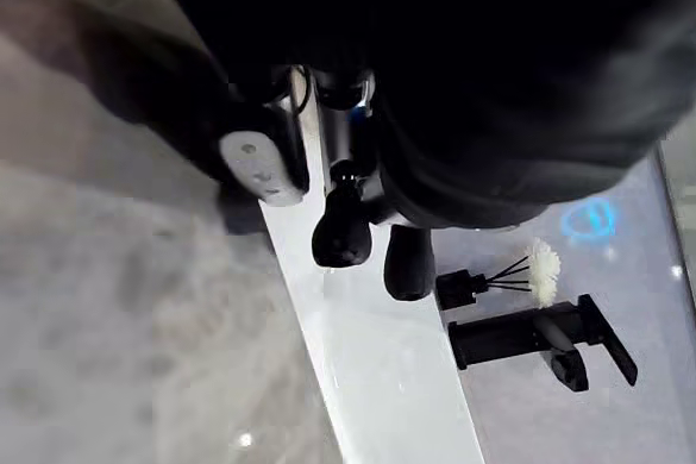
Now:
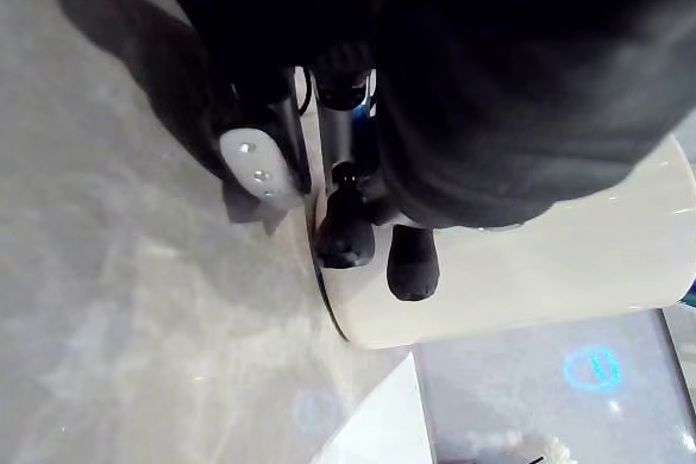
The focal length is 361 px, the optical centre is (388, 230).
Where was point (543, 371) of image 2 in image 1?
hidden
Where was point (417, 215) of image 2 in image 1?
on the gripper
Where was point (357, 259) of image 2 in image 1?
on the gripper
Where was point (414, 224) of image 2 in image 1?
on the gripper
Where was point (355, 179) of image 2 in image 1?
on the gripper
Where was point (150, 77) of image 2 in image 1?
on the gripper
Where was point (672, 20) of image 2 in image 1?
on the gripper
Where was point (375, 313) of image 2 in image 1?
hidden
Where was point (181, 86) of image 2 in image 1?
on the gripper
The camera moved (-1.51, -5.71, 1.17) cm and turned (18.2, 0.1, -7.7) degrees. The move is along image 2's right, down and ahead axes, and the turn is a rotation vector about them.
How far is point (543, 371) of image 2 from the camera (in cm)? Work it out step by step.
Same point in image 1: hidden, so can't triangulate
Estimated depth ≈ 43.5 cm
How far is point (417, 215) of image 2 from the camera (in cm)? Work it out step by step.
Same point in image 1: it moves with the camera, so can't triangulate
Estimated depth ≈ 6.9 cm
